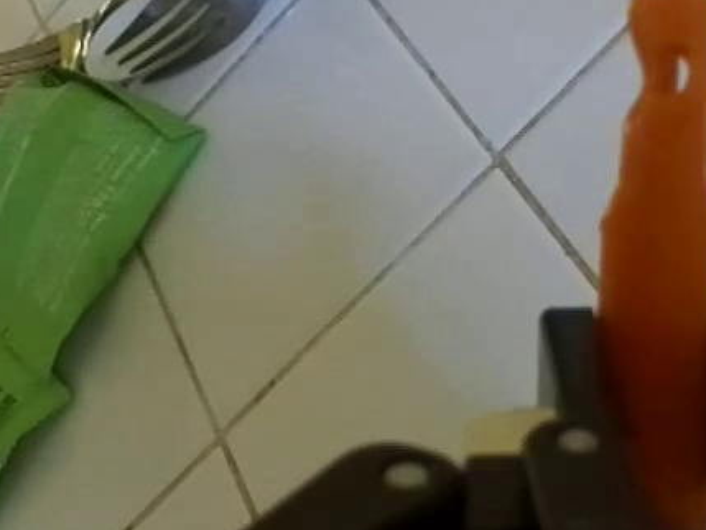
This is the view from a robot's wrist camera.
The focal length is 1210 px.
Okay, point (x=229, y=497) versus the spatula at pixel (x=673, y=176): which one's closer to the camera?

The spatula at pixel (x=673, y=176)

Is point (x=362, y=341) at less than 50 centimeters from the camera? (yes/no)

Yes

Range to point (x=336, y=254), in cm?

34.7 centimeters

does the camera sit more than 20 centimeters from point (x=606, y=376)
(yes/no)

No

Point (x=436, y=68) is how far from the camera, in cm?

34.8 centimeters

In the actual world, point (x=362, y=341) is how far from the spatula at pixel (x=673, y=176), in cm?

18.1 centimeters

